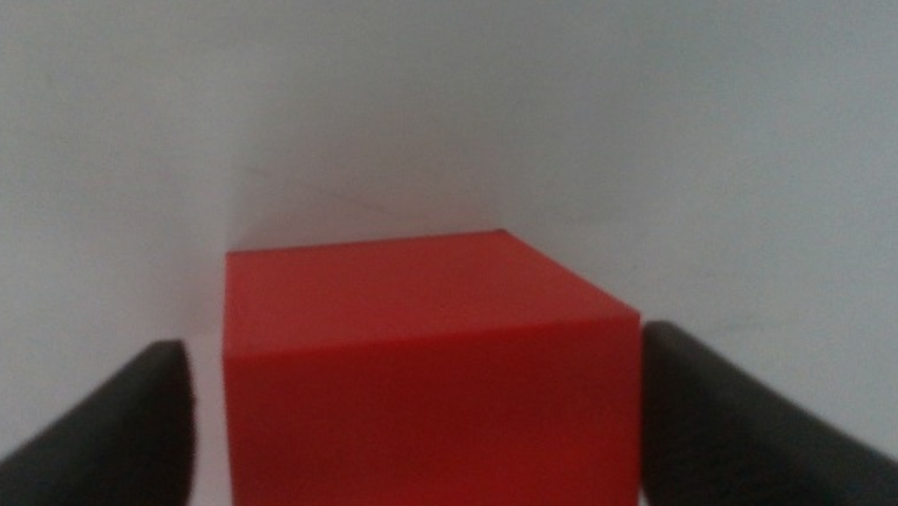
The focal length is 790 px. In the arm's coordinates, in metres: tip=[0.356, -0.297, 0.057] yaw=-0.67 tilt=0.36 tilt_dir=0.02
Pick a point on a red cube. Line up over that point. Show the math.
Red cube: pixel (429, 367)
Spot straight below the gripper: (421, 398)
Offset right in the image ≈ -0.004 m
Offset up in the image ≈ 0.012 m
Image right, in the arm's axes = (cos(yaw), sin(yaw)) = (cos(-0.67), sin(-0.67)) = (0.784, -0.621)
Image up, in the arm's axes = (-sin(yaw), cos(yaw)) = (0.621, 0.784)
Move = offset right · image right + offset up · image up = -0.004 · (0.784, -0.621) + 0.012 · (0.621, 0.784) = (0.004, 0.012) m
Target = tip + move = (0.356, -0.297) + (0.004, 0.012) = (0.360, -0.285) m
Length of the move = √(0.004² + 0.012²) = 0.013 m
Already lined up (within 0.02 m)? 0.013 < 0.02, so yes
